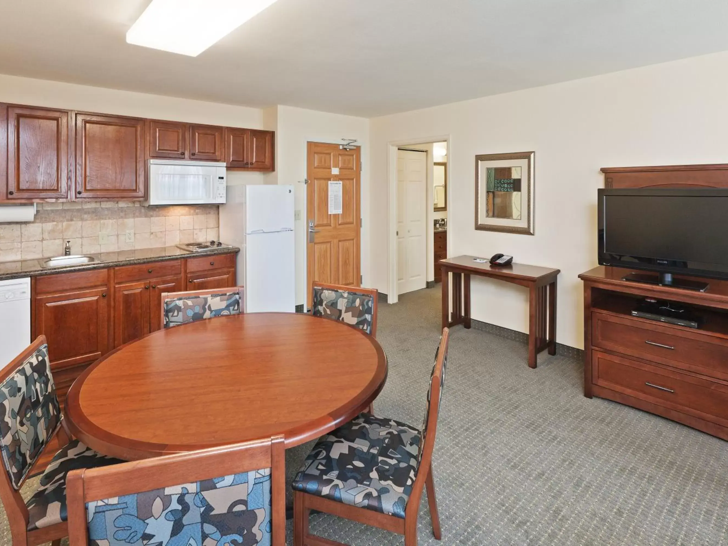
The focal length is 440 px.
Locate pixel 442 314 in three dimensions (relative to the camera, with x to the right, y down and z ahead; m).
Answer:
(0.83, 0.44, 4.65)

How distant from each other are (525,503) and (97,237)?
409 centimetres

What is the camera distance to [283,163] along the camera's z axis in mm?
4929

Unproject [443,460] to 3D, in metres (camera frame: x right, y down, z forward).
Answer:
(0.45, 1.06, 2.48)

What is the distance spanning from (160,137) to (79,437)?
342 cm

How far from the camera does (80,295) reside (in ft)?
11.4

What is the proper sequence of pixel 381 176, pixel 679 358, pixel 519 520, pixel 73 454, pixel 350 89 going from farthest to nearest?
1. pixel 381 176
2. pixel 350 89
3. pixel 679 358
4. pixel 519 520
5. pixel 73 454

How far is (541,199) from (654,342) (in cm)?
172

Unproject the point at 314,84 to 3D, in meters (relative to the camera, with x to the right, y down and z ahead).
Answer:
(-0.45, -1.71, 3.95)

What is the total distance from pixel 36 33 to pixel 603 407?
4.47 meters

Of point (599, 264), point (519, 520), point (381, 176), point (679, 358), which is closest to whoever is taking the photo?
point (519, 520)

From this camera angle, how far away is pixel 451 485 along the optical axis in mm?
2265

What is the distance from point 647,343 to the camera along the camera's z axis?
297cm

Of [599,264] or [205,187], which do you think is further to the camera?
[205,187]

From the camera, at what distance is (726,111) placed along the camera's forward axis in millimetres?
3095

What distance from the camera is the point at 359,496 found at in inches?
59.5

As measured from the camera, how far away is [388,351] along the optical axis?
13.9 ft

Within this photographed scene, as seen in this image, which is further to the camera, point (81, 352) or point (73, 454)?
point (81, 352)

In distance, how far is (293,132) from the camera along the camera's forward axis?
4.99 metres

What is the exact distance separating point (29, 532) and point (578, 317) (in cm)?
402

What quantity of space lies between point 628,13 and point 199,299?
117 inches

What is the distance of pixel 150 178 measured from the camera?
4017mm

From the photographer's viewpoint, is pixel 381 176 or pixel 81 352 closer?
pixel 81 352
